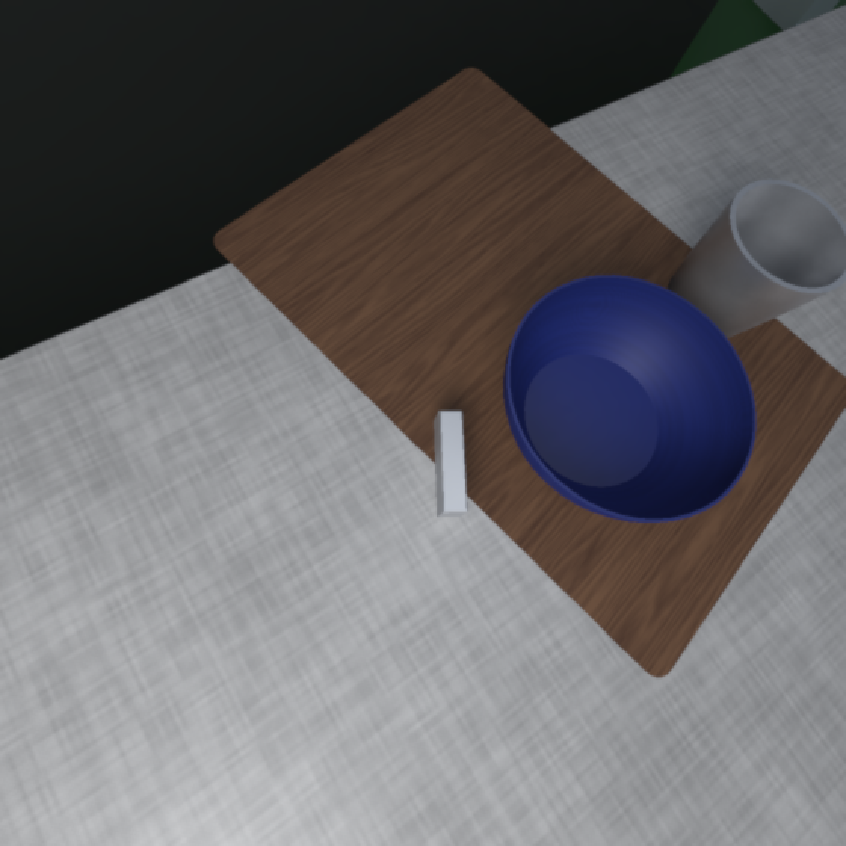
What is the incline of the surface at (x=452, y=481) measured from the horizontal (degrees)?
0
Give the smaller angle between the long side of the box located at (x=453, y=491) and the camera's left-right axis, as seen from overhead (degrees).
89
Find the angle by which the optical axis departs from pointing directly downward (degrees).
19
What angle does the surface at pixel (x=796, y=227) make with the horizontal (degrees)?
84
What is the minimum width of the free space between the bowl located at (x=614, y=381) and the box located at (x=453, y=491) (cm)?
2.5
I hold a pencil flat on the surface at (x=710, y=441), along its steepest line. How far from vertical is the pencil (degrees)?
26
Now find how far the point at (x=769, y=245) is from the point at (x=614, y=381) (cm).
14.2
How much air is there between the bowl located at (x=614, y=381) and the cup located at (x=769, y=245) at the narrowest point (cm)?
2.7
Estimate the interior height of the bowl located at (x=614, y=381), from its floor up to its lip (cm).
5.0
